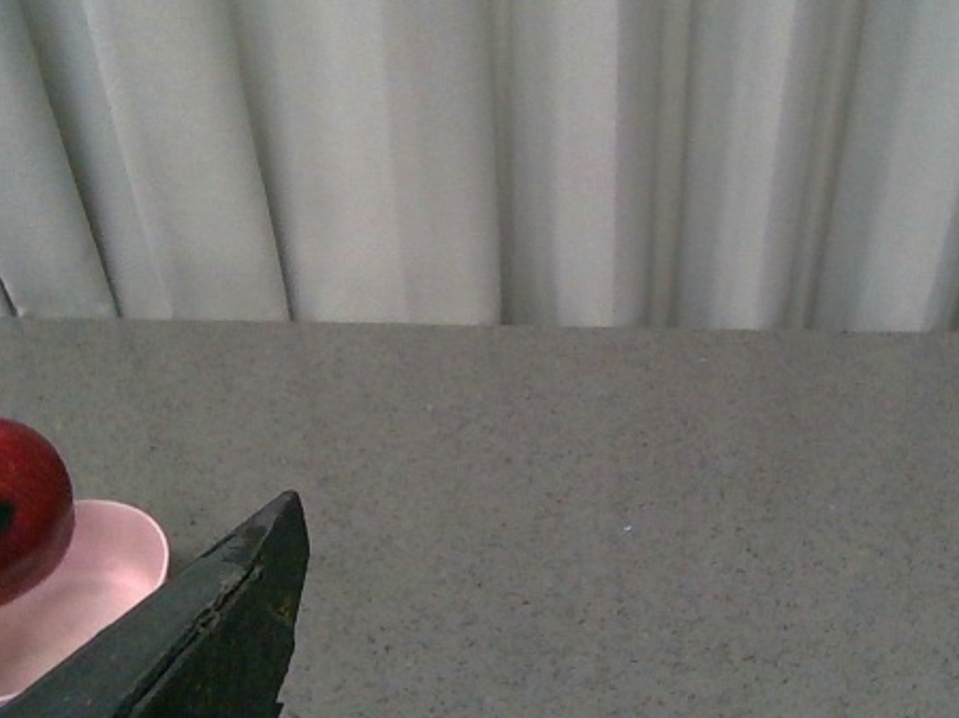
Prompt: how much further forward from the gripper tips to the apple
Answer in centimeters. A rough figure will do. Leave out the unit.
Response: 17

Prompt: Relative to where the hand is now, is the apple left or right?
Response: left

